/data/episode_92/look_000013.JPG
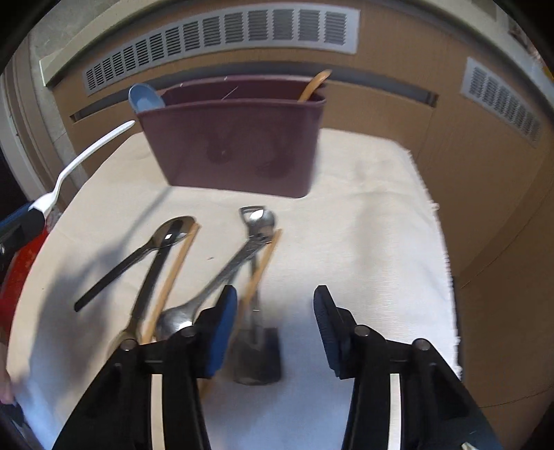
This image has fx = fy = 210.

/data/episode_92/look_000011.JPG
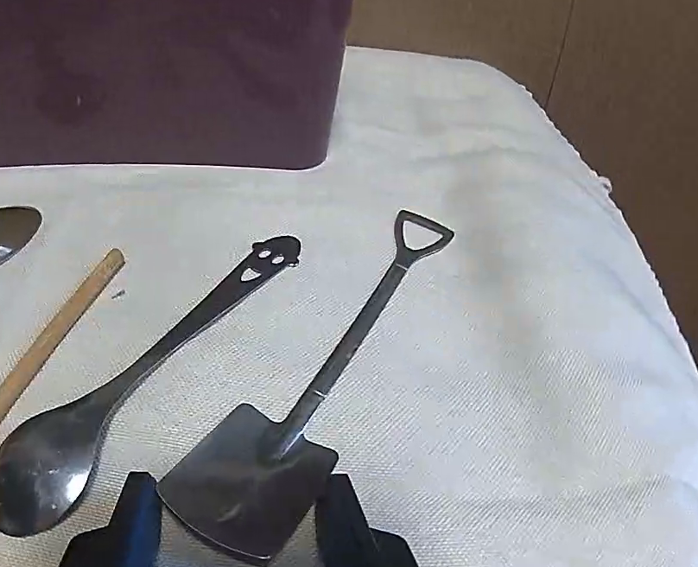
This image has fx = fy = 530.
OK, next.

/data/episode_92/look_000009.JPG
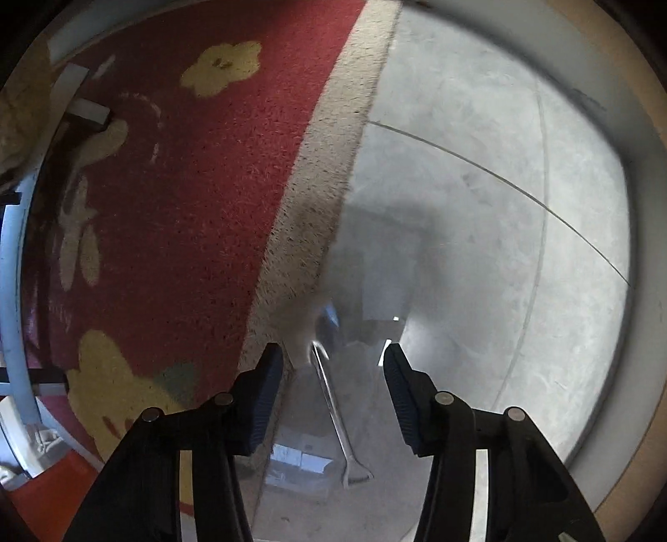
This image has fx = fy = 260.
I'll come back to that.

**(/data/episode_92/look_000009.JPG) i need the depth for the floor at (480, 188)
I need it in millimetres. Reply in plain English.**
The estimated depth of the floor at (480, 188) from the camera is 171 millimetres.

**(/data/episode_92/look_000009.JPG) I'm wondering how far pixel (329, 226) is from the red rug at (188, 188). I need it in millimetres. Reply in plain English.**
Going straight from the red rug at (188, 188) to pixel (329, 226) covers 123 millimetres.

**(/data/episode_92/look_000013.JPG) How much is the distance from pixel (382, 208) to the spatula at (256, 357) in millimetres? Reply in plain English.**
Between pixel (382, 208) and the spatula at (256, 357), the distance is 165 millimetres.

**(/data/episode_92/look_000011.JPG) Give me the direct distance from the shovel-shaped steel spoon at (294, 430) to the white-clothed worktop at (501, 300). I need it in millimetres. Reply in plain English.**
Between the shovel-shaped steel spoon at (294, 430) and the white-clothed worktop at (501, 300), the distance is 82 millimetres.

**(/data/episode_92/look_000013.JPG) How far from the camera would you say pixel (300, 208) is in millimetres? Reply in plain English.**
Measured from the camera, pixel (300, 208) is 193 millimetres away.

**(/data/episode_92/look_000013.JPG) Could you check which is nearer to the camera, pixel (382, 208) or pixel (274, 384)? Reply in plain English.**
From the camera's viewpoint, the closer of pixel (382, 208) and pixel (274, 384) is pixel (274, 384).

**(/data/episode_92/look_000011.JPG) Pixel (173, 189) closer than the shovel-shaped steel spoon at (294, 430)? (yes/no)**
no

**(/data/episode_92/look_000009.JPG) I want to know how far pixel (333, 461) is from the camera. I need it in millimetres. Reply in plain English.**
The distance between the lens and pixel (333, 461) is 187 millimetres.

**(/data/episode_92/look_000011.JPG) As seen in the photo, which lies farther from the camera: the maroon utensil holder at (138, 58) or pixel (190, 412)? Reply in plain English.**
Between the maroon utensil holder at (138, 58) and pixel (190, 412), the one lying at greater depth is the maroon utensil holder at (138, 58).

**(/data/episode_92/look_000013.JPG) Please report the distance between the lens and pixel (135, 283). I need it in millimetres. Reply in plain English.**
Looking through the camera, pixel (135, 283) is about 148 millimetres away.

